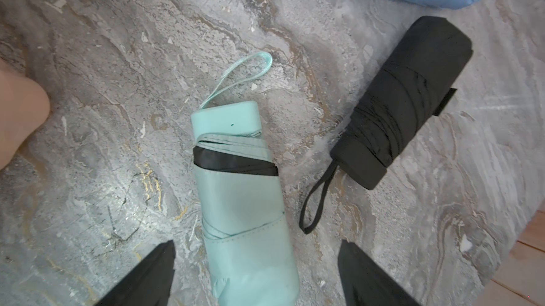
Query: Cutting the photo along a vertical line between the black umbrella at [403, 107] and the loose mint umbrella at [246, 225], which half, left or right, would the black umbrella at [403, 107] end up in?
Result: Right
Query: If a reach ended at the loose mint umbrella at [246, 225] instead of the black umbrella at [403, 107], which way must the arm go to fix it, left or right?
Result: Right
